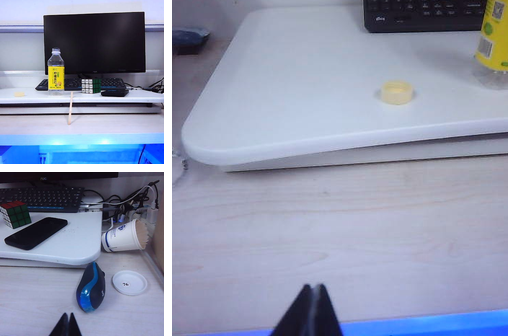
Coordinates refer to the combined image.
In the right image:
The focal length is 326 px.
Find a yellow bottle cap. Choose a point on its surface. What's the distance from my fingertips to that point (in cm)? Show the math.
Where the fingertips would meet: pixel (316, 295), depth ≈ 9.5 cm
Yellow bottle cap: pixel (397, 93), depth ≈ 34.1 cm
Forward = object depth - fingertip depth = 34.1 - 9.5 = 24.6 cm
Right of the fingertips ≈ 6.0 cm
Down from the fingertips ≈ -11.1 cm
Straight-line distance = sqrt(forward^2 + right^2 + down^2) = sqrt(24.6^2 + 6.0^2 + (-11.1)^2) = 27.6 cm
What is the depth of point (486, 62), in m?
0.355
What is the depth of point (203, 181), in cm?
34.3
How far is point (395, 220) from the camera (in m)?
0.297
